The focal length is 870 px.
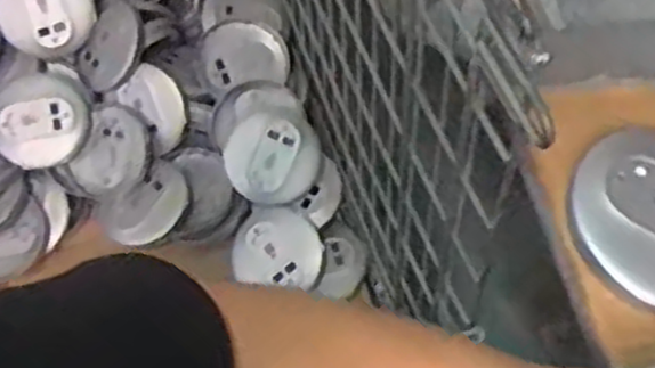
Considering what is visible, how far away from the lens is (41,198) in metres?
1.144

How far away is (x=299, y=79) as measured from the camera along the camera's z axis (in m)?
1.302

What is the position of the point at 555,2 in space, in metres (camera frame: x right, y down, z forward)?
(0.178, -0.142, 0.683)

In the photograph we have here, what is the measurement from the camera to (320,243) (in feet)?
3.825

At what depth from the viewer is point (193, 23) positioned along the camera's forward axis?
1.231m

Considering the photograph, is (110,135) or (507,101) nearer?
(507,101)

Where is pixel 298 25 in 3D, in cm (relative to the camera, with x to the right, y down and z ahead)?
(-4.0, -21.9, 120.0)

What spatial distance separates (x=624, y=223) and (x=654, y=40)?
0.653 feet

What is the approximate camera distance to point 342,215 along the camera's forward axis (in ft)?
3.944

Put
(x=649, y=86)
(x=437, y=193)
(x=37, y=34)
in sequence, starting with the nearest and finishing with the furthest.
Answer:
(x=649, y=86), (x=437, y=193), (x=37, y=34)

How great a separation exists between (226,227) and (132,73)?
24.0cm

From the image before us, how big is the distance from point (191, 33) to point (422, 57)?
0.600 metres

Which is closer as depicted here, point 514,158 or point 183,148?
point 514,158

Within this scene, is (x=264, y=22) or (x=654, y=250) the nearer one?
(x=654, y=250)

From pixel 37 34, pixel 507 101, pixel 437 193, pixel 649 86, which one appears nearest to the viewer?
pixel 507 101

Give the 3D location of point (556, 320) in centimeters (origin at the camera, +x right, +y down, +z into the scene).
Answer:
(19.9, 11.9, 75.9)

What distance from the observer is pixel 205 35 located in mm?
1203

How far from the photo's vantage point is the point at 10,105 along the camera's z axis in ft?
3.677

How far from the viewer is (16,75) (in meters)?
1.140

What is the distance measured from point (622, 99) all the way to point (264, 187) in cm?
62.5

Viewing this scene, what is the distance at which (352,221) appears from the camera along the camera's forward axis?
121.3 cm

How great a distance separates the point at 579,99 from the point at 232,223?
669 mm

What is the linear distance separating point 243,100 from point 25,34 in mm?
289
